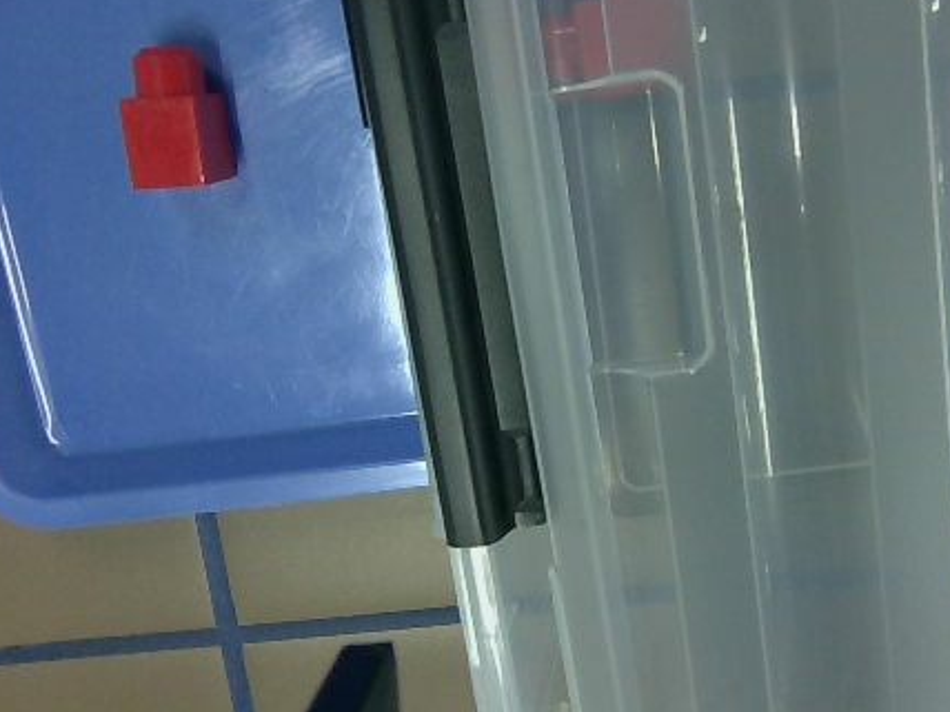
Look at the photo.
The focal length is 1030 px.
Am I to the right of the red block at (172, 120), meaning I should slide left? Yes
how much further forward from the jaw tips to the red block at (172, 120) Approx. 0.262 m.
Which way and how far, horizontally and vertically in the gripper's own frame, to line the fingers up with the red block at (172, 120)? 0.196 m to the left / 0.097 m up.
